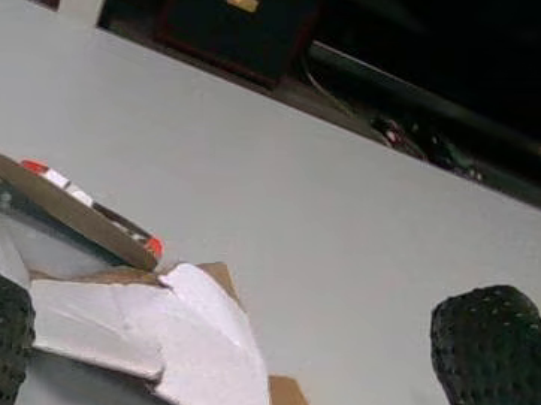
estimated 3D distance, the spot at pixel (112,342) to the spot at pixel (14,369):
10 centimeters
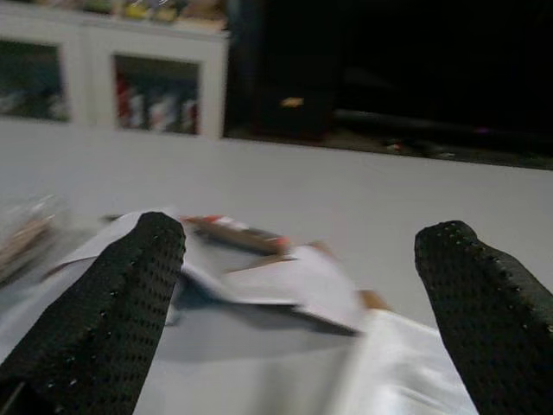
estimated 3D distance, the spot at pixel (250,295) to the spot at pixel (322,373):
7 centimeters
